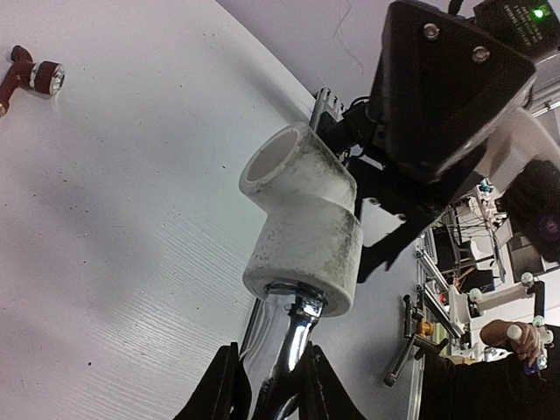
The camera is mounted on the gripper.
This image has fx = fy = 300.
the depth at the dark reddish-brown faucet at column 28, row 77? A rough figure will do. Use a full sentence.
The photo places the dark reddish-brown faucet at column 28, row 77 at a depth of 23 cm.
The white plastic elbow fitting at column 302, row 227 is how far from the camera? A rough figure will do. Use a full sentence.
The z-distance from the camera to the white plastic elbow fitting at column 302, row 227 is 9 cm.
Estimate the camera's range to the spot at pixel column 222, row 247. A rough figure will do. Use a full sentence.
The camera is separated from the spot at pixel column 222, row 247 by 38 cm.
The spot at pixel column 462, row 65 vs the spot at pixel column 87, row 190: is the first one nearer the camera? (yes/no)
yes
How far into the scene is the spot at pixel column 242, row 332, counting from the camera? A rough figure will do. Use a full sentence.
Measured from the camera, the spot at pixel column 242, row 332 is 35 cm away.
How far is the spot at pixel column 89, row 227 from where the picture was taken? A rough figure will do. Use a full sentence.
The distance between the lens and the spot at pixel column 89, row 227 is 27 cm.
Estimate how far from the lens the spot at pixel column 468, row 130 is. A rough figure will do. Use a full sentence.
The distance between the lens and the spot at pixel column 468, row 130 is 7 cm.
For this image, determine the depth of the spot at pixel column 210, row 285. A rough figure will do. Use a full sentence.
The depth at the spot at pixel column 210, row 285 is 34 cm.
